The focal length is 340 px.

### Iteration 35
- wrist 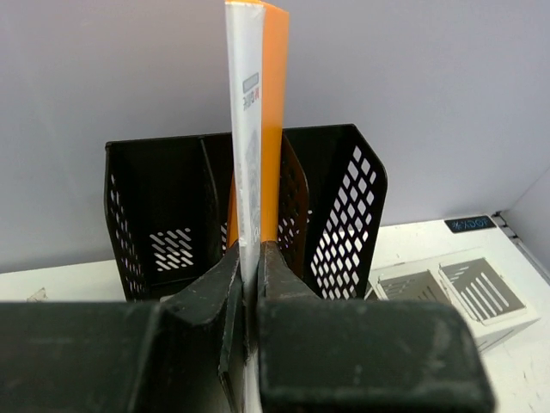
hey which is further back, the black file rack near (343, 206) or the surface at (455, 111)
the surface at (455, 111)

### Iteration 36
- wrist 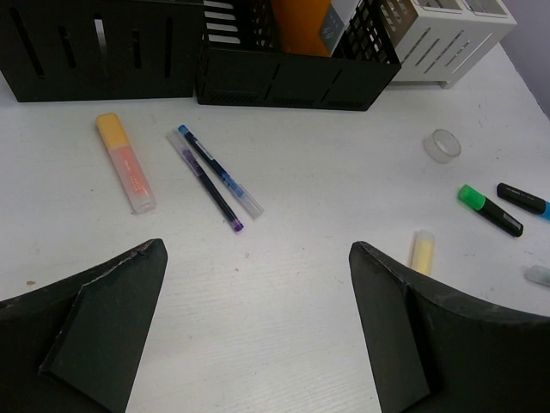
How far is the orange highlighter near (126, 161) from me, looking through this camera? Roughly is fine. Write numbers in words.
thirty-five centimetres
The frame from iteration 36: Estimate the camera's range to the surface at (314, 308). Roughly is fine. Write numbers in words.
thirty-six centimetres
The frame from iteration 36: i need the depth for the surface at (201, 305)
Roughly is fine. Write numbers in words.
thirty-three centimetres

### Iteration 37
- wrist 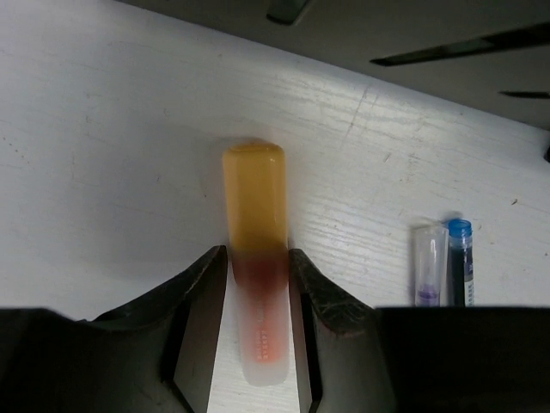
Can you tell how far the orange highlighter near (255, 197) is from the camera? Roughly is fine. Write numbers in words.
twelve centimetres
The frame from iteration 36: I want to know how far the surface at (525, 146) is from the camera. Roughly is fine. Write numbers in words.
fifty-nine centimetres
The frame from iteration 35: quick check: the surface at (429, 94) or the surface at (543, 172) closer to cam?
the surface at (429, 94)

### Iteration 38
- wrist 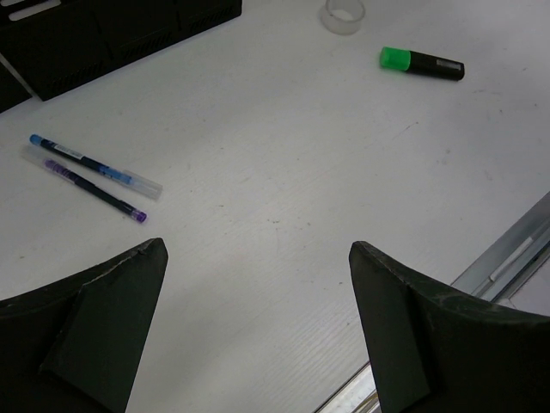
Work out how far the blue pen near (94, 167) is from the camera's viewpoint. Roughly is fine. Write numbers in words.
thirty-three centimetres
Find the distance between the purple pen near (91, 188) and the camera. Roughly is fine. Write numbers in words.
thirty-two centimetres
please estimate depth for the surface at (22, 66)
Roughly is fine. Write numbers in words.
thirty-one centimetres
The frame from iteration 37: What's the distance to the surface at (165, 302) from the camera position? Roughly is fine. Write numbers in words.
eight centimetres
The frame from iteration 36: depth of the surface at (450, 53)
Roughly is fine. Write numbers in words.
fifty centimetres
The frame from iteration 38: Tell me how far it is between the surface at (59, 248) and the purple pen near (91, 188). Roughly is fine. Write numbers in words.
six centimetres
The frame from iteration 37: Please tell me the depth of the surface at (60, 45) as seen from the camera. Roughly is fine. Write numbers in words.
twelve centimetres
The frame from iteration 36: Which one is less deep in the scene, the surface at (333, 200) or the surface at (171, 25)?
the surface at (171, 25)
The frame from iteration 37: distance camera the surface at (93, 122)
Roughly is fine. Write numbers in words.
thirteen centimetres
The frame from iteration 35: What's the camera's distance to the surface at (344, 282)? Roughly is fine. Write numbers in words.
forty-three centimetres
